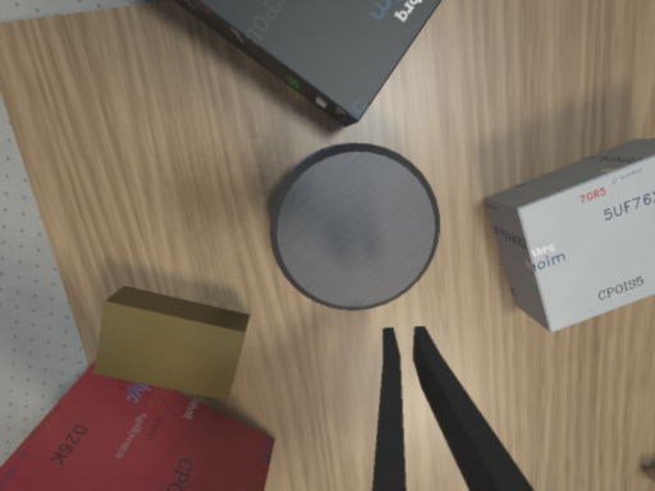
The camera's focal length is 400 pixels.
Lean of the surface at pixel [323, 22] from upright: 90°
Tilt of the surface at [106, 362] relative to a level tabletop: 0°
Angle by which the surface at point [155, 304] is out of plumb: 1°
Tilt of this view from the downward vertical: 15°
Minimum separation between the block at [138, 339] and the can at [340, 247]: 40 mm
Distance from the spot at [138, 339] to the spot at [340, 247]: 121 mm
